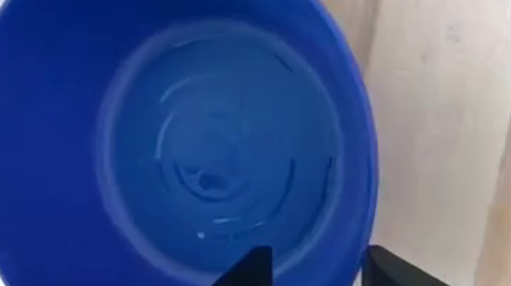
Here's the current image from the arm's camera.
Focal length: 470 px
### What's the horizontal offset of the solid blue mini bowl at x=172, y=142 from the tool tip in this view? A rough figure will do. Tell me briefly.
For the solid blue mini bowl at x=172, y=142: 46 millimetres left.

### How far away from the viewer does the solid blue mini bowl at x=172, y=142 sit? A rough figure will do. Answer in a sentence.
I'd say 162 millimetres.

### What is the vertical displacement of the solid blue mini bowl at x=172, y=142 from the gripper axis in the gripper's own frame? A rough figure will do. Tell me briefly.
Target offset 15 millimetres up.

